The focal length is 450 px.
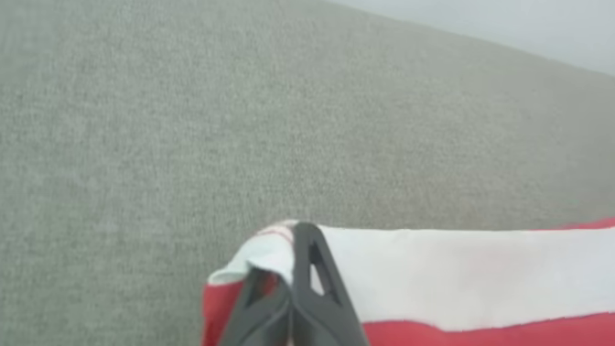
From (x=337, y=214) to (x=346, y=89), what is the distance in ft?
0.301

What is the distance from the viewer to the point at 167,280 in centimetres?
14.1

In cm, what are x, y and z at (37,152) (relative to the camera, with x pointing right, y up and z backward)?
(-9.5, 0.7, -15.4)

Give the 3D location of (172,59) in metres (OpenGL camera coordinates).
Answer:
(-0.063, 0.053, -0.214)

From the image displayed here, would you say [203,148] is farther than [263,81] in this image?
No

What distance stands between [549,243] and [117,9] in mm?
232

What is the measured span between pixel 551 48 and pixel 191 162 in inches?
23.40

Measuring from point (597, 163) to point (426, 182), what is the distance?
16.1 centimetres

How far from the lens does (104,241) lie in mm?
142

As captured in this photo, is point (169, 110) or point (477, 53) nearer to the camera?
point (169, 110)

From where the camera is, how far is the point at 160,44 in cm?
21.9

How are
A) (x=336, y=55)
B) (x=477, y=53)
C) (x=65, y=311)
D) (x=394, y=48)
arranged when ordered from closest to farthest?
(x=65, y=311)
(x=336, y=55)
(x=394, y=48)
(x=477, y=53)

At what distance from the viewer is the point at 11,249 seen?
0.129 m

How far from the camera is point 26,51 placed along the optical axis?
18.4 centimetres

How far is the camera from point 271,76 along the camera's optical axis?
9.22 inches

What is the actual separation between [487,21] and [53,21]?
1.643 ft

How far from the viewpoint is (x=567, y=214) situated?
25.5 centimetres

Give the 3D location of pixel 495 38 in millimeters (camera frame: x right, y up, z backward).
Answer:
(234, 166, -588)

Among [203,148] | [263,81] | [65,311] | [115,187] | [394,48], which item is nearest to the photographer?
[65,311]

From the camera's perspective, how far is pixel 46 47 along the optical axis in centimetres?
19.0

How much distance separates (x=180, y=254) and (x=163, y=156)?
44 millimetres

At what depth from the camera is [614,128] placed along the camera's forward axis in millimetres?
366

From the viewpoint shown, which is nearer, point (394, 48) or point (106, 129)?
point (106, 129)
